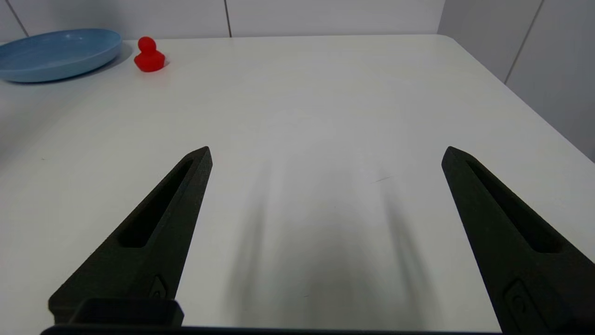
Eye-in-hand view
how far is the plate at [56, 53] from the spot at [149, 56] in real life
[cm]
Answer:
20.1 centimetres
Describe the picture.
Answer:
A gripper's two dark fingers are spread over a mostly empty white table, with a blue plate and a small red object with a rounded top near the far left edge.
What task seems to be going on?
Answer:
Possibly moving a small object to a plate
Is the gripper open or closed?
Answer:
The gripper is open.
